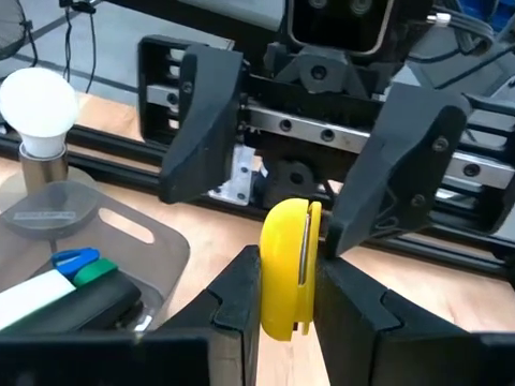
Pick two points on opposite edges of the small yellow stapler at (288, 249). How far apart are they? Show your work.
Actual size ≈ 3.9 cm
Edges: (281, 341), (292, 199)
Apparent size = √((292 − 281)² + (341 − 199)²) = 142 px
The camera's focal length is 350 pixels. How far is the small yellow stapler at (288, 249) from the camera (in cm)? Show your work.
Depth = focal length × actual size / apparent size = 350 × 3.9 / 142 = 9.6 cm
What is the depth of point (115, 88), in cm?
200.8
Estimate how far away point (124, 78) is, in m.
2.126
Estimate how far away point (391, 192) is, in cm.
14.0
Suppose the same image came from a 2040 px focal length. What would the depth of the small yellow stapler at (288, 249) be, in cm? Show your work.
Depth = focal length × actual size / apparent size = 2040 × 3.9 / 142 = 56.0 cm
